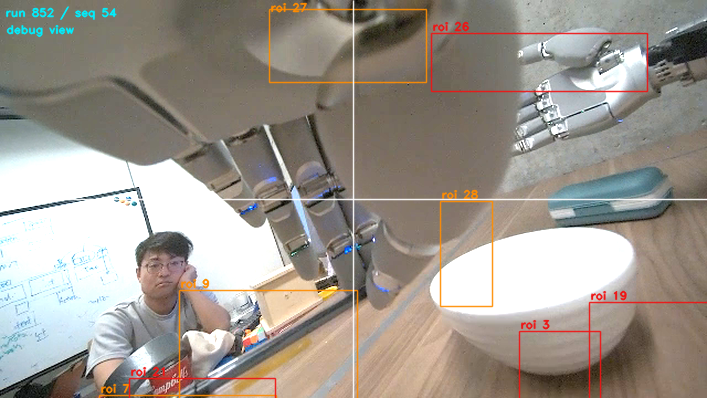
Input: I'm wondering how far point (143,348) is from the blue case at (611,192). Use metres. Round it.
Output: 0.9 m
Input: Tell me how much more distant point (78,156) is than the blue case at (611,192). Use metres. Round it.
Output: 1.3 m
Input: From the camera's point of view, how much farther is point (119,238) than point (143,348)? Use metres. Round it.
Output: 1.0 m
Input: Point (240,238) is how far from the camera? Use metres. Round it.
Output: 2.1 m
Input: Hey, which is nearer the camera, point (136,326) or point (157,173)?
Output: Point (136,326)
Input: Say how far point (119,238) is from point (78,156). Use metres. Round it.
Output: 0.6 m
